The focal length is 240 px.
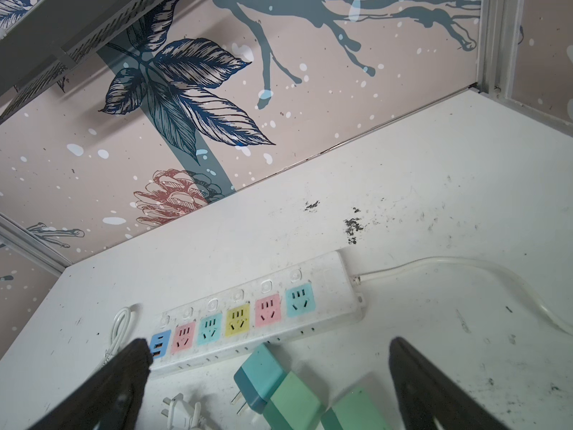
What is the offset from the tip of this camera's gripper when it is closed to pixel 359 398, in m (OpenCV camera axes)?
(0.068, 0.095, 0.115)

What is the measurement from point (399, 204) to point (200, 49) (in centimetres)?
43.4

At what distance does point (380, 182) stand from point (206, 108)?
14.81 inches

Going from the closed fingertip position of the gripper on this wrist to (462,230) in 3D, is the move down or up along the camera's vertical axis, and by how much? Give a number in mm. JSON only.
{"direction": "up", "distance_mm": 32}

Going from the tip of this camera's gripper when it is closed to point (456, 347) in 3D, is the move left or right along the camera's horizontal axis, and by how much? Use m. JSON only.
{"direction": "right", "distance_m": 0.160}

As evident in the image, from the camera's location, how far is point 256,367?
258 millimetres

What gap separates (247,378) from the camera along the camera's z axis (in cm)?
25.4

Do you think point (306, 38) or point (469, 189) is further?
point (306, 38)

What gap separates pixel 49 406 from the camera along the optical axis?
0.37 metres

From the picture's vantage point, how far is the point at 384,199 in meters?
0.38

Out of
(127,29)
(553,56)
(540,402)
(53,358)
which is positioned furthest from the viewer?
(53,358)

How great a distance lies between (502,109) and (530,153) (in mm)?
112

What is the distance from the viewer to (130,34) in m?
0.41

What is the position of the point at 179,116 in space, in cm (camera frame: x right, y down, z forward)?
(-23.5, -20.2, 50.7)

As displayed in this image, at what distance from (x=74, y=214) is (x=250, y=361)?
683mm

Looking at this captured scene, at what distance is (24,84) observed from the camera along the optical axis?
0.31 meters

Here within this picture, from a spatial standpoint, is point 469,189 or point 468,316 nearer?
point 468,316

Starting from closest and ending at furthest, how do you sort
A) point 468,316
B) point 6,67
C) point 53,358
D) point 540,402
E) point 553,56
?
point 540,402 → point 468,316 → point 6,67 → point 553,56 → point 53,358

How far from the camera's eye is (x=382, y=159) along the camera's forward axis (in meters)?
0.44

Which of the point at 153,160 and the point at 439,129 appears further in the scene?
the point at 153,160

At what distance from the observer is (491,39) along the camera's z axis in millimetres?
446

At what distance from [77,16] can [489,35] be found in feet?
2.07

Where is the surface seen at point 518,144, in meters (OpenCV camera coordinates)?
(0.313, -0.089, 0.350)

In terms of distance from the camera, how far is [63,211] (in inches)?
24.63

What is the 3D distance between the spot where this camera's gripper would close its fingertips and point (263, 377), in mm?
188

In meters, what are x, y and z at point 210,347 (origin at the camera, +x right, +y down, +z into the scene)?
(-0.095, 0.152, 0.292)

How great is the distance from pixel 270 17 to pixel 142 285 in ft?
1.77
